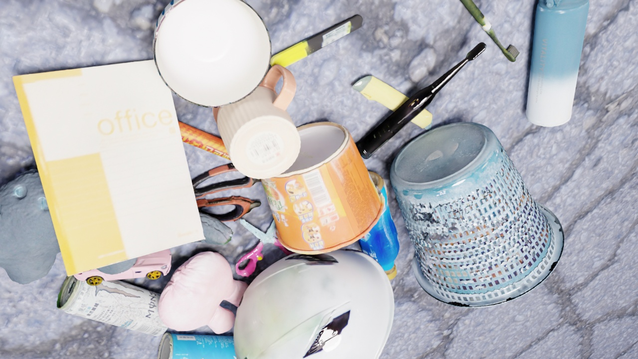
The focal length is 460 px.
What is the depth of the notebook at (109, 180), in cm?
48.5
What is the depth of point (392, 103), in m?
0.620
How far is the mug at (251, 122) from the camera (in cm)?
52.0
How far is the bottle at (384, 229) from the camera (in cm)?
72.4
